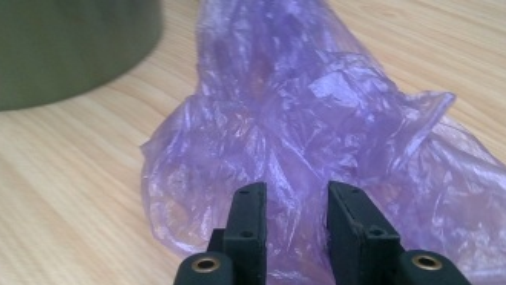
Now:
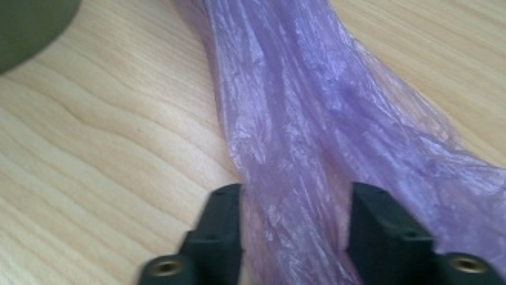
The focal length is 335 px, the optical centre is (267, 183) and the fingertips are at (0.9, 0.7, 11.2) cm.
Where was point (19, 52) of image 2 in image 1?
[118, 68]
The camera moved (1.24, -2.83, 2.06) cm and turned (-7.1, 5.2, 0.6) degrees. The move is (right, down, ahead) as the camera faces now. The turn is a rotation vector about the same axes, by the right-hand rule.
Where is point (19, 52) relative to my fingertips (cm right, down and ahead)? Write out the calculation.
Same point in image 1: (118, 68)
Lens distortion: small
Without the rotation = (118, 68) rotated by (7.1, -5.2, -0.6) degrees = (69, 14)
Parallax in x = 69 - 19 = 50 px
Pixels from centre = 69 - 267 = -198 px
Depth = (focal length · move right - pixels from centre · move ahead) / parallax = (335 · 1.24 - (-198) · 2.06) / 50 = (415.4 - (-407.88)) / 50 = 823.28 / 50 = 16.5 cm
Right of the camera ≈ -12.4 cm
Down from the camera ≈ -6.5 cm
Offset = (right, down, depth) - fingertips = (-12.4, -6.5, 16.5) - (0.9, 0.7, 11.2) = (-13.3, -7.2, 5.3) cm
Between the fingers? no
